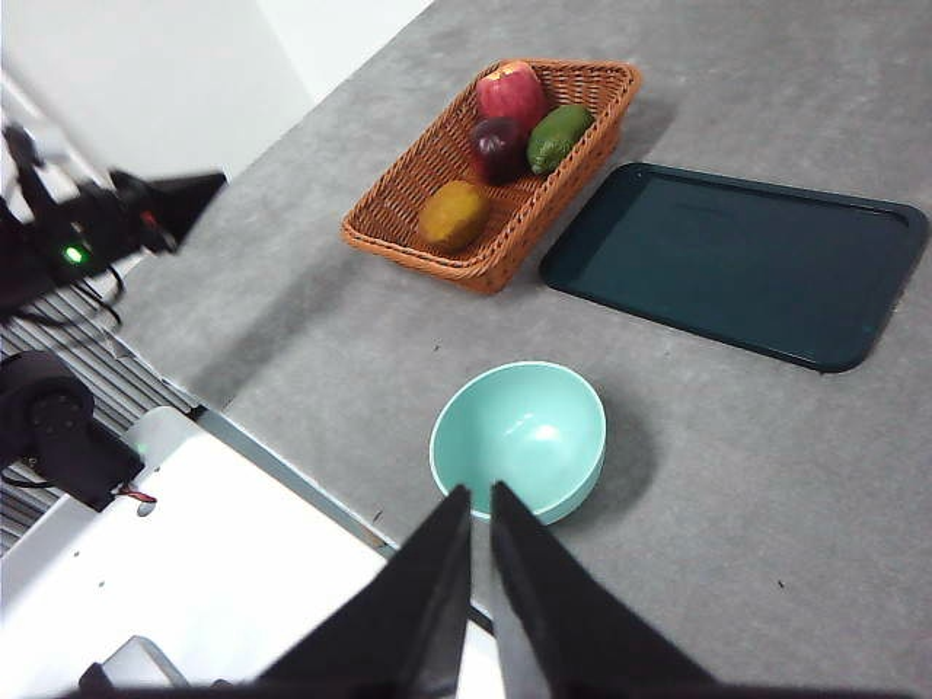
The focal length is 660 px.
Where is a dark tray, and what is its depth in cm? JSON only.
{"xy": [734, 264], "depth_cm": 52.0}
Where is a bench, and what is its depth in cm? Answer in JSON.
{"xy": [759, 437], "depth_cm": 43.2}
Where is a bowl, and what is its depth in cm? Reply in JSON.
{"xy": [517, 437], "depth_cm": 48.2}
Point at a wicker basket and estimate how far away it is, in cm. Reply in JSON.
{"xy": [495, 248], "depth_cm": 54.1}
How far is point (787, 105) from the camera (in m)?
0.618
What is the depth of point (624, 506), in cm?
43.4
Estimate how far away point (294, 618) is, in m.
0.464
